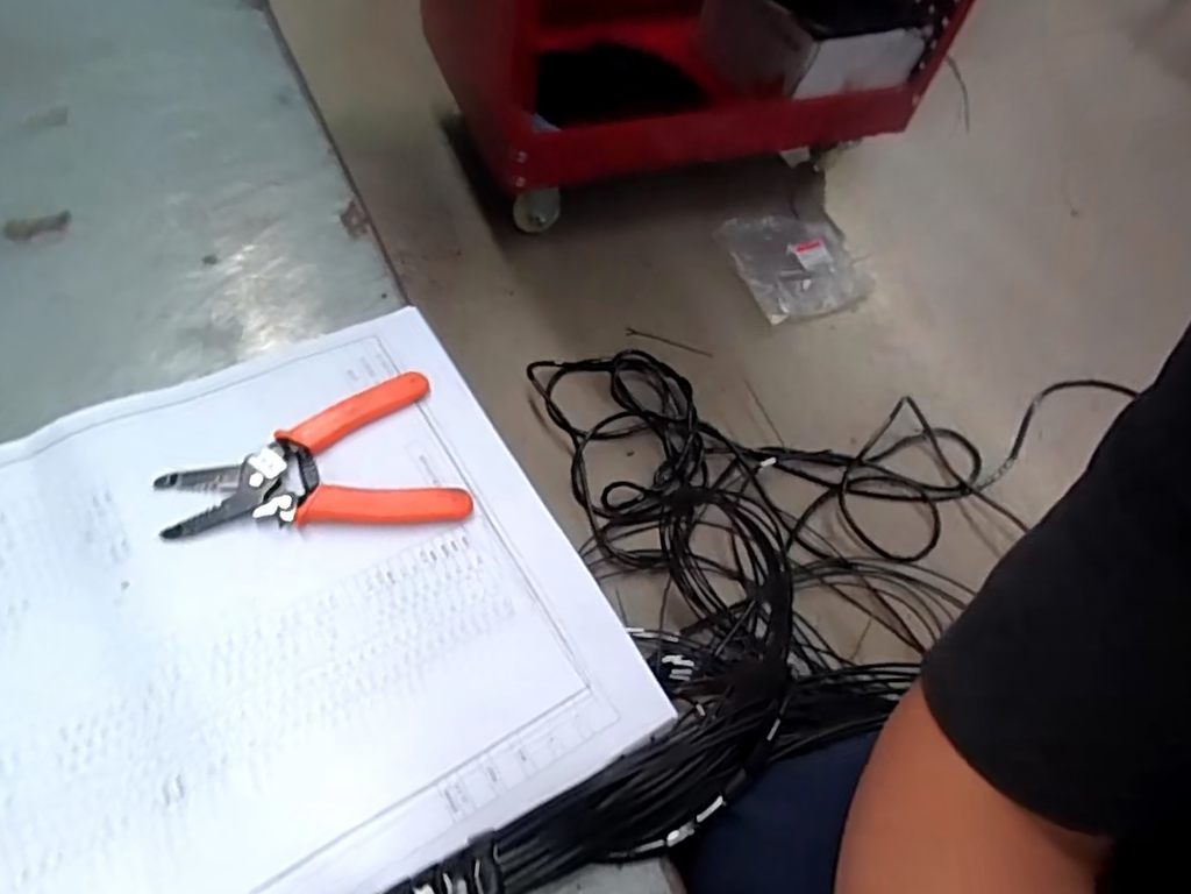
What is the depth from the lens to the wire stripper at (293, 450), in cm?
39.9
